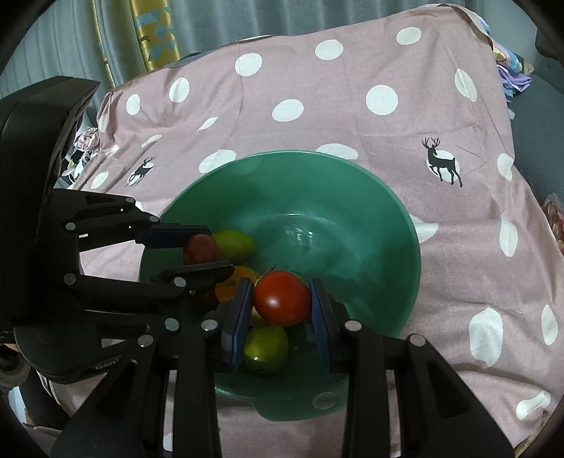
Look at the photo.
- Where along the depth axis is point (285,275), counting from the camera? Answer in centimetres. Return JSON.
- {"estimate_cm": 11.2}
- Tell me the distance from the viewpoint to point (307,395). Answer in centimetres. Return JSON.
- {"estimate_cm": 7.6}
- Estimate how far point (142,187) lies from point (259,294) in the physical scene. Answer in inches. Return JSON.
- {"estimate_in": 14.3}
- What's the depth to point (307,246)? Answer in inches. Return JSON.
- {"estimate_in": 8.5}
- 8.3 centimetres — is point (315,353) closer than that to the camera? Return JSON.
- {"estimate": false}
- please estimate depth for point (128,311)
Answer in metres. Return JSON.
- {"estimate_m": 0.078}
